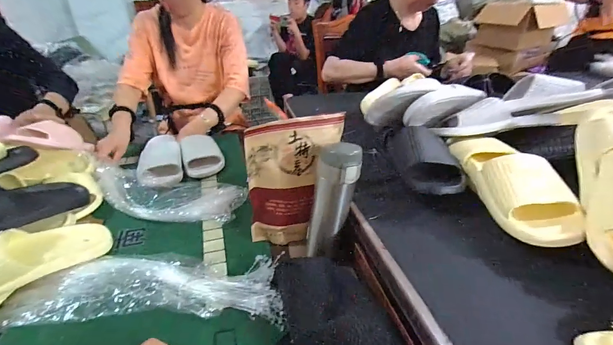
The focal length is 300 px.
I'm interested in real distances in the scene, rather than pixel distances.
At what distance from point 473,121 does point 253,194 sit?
17.57 inches

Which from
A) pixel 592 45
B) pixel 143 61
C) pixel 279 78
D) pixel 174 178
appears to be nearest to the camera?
pixel 174 178

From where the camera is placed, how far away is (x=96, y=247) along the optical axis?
53.6 centimetres

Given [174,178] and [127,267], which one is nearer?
[127,267]

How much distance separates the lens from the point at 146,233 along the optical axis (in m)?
0.592

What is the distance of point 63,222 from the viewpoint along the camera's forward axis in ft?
1.839

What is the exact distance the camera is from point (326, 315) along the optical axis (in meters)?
0.442

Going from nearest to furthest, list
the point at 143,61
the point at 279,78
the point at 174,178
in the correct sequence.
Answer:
the point at 174,178, the point at 143,61, the point at 279,78

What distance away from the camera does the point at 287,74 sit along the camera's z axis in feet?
7.629

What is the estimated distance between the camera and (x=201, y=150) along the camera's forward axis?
0.813 meters

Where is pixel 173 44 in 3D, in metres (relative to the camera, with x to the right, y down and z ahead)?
(-0.454, -0.436, 1.004)

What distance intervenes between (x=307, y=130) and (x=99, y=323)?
43.9 centimetres

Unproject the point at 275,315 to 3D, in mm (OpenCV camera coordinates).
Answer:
(-47, 211, 443)

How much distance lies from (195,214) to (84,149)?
1.248 ft

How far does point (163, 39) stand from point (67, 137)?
47.8 cm

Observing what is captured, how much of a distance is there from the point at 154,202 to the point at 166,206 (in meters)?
0.027

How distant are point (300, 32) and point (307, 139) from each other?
1.947 metres

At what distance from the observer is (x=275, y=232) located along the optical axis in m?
0.572

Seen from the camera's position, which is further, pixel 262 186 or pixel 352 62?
pixel 352 62

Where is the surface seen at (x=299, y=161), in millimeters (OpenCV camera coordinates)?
(-13, -19, 511)

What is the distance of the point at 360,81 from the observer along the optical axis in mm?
1054

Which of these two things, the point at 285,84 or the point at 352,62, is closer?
the point at 352,62

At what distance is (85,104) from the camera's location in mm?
2122
